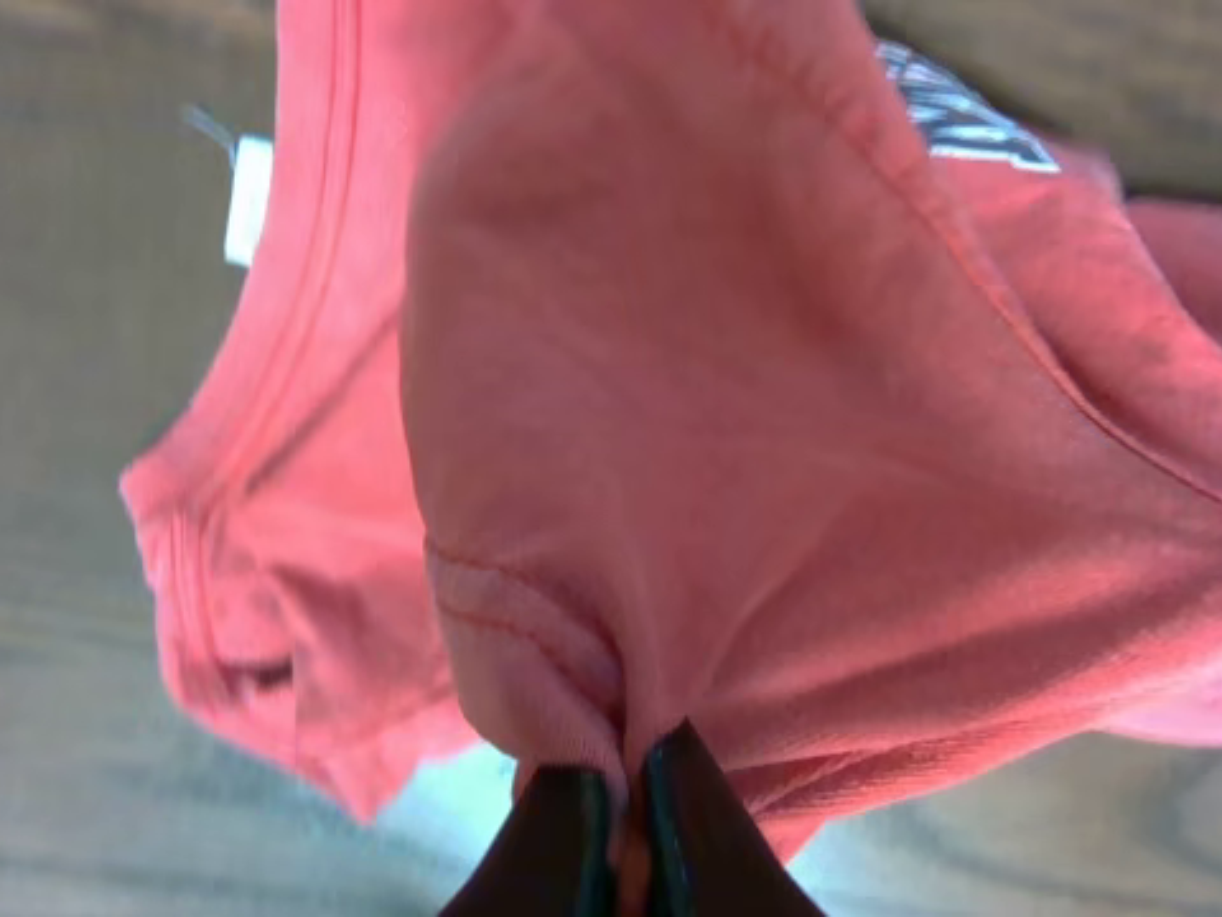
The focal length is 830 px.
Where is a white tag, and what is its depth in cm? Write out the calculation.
Position in the image: (250, 182)
Opposite edges: (241, 266), (256, 137)
Span in the image = √((256 - 241)² + (266 - 137)²) = 130 px
Actual span ≈ 3.6 cm
Depth = focal length · actual span / span in the image = 830 · 3.6 / 130 = 23.0 cm
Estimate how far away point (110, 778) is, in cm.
24.9
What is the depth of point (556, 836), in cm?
6.5
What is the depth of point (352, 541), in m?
0.242
